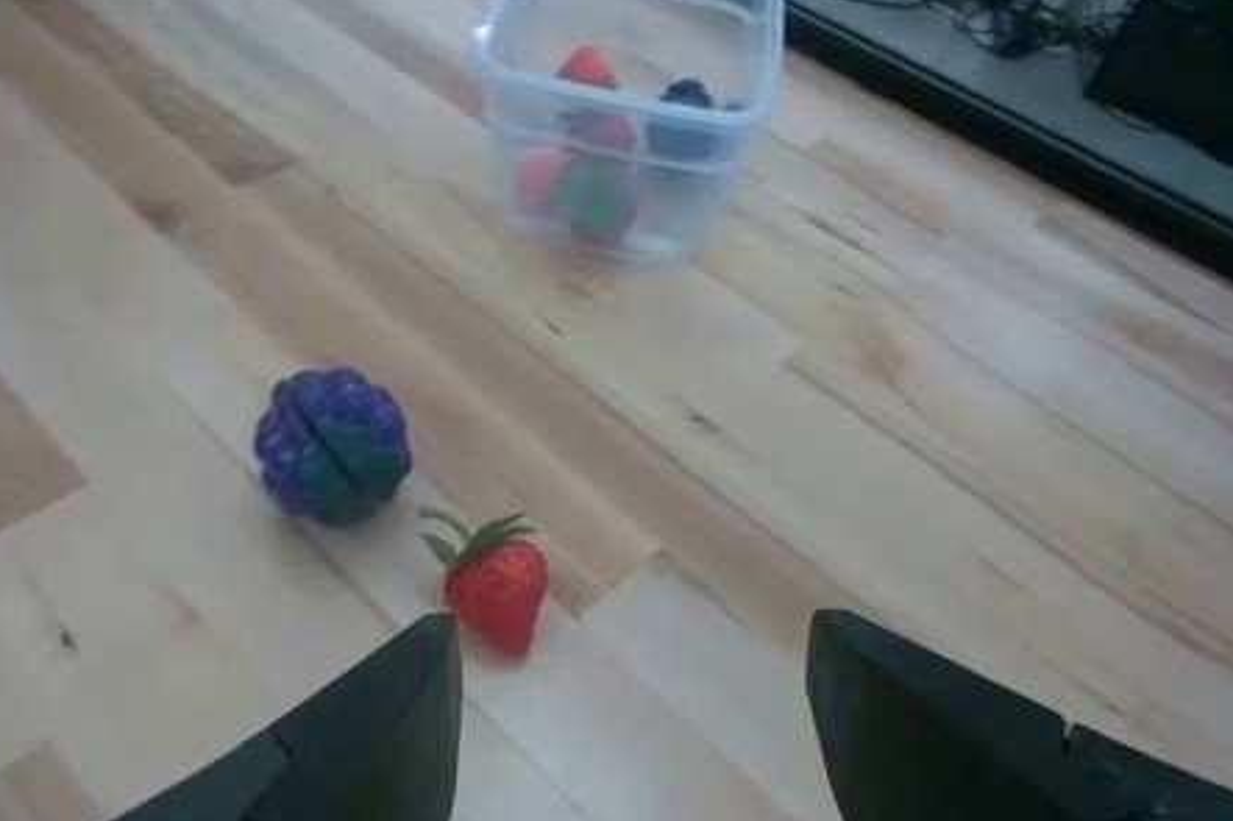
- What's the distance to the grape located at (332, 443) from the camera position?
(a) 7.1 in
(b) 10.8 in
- b
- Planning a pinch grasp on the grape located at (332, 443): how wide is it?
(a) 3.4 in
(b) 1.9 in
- b
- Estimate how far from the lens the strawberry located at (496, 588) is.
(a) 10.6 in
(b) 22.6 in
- a
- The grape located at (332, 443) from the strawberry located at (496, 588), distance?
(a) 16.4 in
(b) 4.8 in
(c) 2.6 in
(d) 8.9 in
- c
